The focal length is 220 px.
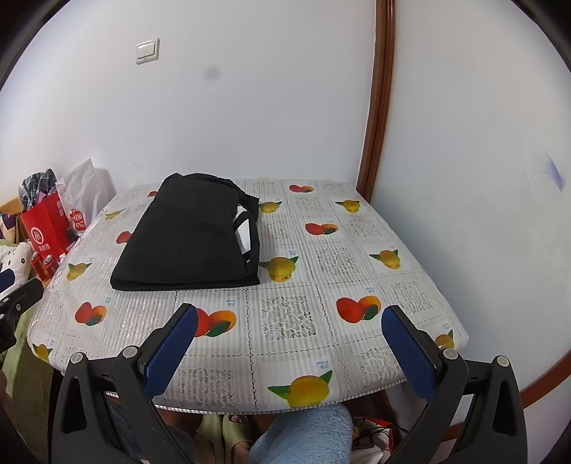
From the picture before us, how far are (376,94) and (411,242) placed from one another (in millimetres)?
539

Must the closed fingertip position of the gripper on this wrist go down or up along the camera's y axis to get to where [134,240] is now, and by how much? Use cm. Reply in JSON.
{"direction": "up", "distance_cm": 4.2}

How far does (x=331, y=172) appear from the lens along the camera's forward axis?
0.83 metres

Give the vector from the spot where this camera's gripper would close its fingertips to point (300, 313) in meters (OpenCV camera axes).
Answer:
(0.017, 0.081, 0.224)

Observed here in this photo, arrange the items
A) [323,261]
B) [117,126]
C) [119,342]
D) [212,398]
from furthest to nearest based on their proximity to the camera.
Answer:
[117,126], [323,261], [119,342], [212,398]

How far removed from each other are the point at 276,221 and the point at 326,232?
0.427ft

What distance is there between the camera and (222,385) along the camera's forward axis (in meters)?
0.25

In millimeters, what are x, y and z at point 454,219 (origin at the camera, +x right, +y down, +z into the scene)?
(414, -58, 439)

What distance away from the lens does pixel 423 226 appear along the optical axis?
56.3 cm

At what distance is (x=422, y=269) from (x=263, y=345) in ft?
1.27

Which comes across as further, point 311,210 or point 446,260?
point 311,210

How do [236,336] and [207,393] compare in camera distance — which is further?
[236,336]

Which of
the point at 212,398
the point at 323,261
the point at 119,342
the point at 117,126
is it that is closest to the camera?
the point at 212,398

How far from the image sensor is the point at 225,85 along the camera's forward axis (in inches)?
22.61

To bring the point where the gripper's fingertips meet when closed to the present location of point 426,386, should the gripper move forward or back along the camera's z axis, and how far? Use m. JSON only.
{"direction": "back", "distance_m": 0.065}

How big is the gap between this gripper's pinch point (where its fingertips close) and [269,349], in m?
0.21

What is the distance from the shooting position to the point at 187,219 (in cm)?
44.7

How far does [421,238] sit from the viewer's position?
569mm

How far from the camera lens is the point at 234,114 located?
0.64 m

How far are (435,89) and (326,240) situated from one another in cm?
55.2

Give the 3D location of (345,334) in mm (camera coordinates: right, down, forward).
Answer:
(89, 146, 322)

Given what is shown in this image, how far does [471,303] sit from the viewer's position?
376mm

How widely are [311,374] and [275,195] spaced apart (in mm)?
535

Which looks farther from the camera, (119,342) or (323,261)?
(323,261)

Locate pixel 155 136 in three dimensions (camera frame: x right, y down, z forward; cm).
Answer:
(-48.3, -38.2, 62.5)

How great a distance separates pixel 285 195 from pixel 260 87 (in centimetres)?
38.5

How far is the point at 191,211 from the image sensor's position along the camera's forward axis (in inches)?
18.32
